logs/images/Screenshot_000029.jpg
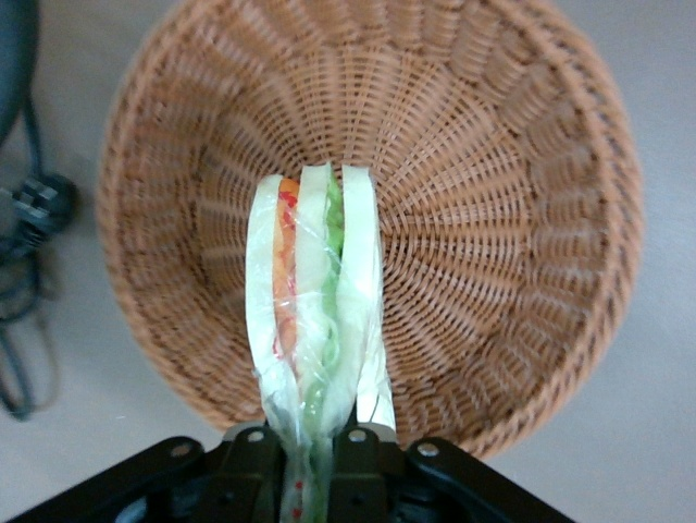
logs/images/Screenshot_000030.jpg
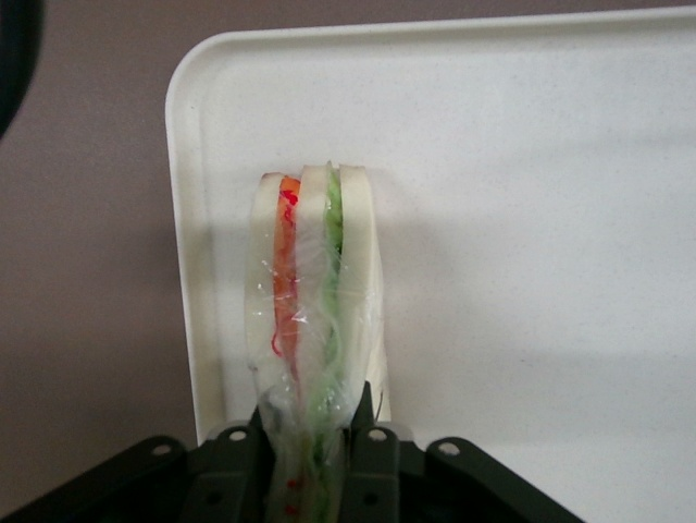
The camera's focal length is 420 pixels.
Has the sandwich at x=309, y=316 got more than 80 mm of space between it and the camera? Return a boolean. True
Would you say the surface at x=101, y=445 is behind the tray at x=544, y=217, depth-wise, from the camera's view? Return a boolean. True
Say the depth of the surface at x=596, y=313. About 187 mm from the camera.
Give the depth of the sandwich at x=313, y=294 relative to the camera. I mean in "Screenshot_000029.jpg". It's about 137 mm away.
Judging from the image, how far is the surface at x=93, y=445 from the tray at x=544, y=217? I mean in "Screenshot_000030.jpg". Looks like 276 mm.
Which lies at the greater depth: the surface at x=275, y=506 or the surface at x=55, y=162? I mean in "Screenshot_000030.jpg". the surface at x=55, y=162
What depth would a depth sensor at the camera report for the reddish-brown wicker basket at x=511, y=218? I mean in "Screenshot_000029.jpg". It's 243 mm away.
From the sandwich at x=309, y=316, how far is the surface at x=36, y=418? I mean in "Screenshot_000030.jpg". Roughly 222 mm in a straight line.
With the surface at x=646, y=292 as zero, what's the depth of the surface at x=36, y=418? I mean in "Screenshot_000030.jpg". Estimated 68 mm.
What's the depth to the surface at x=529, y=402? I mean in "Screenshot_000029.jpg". About 222 mm from the camera.
